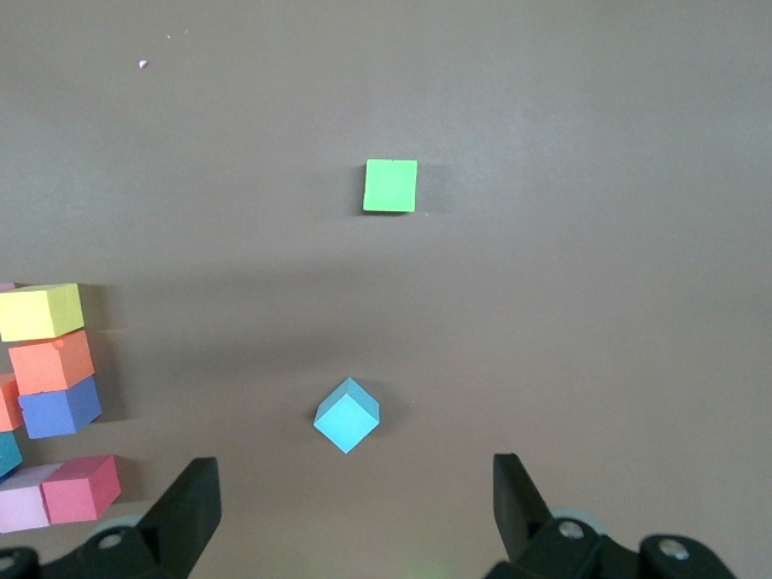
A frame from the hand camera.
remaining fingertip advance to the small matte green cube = 394 mm
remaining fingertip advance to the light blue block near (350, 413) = 413 mm
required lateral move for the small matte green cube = right
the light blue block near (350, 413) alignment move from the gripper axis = 34 mm to the left, then 143 mm down
